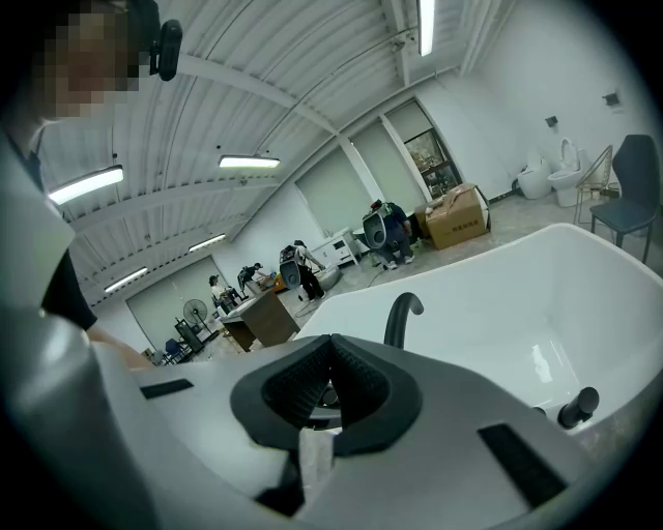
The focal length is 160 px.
From the camera, how far is pixel 287,234 (metres)? Answer in a sentence.
From the lens, pixel 287,234 is about 4.4 metres away.
How far off is pixel 287,181 from whoever took this picture (metres)? Answer in a sentence.
Pixel 287,181 lies at roughly 3.8 metres from the camera.
Depth reading at pixel 452,139 (metres)? Answer in a sentence.
The camera is separated from pixel 452,139 by 2.1 metres.
Give the depth of pixel 382,264 relative to the camera. Answer in metres. Answer in a sentence.
Relative to the camera, pixel 382,264 sits at a depth of 2.5 metres.
How far off is pixel 240,211 from whoever took this picture (metres)? Answer in a sentence.
The z-distance from the camera to pixel 240,211 is 4.3 metres.
Quick one: pixel 191,229 or pixel 470,190, which is farther out from the camera? Answer in a sentence.
Of pixel 470,190 and pixel 191,229, the one with the larger depth is pixel 191,229.
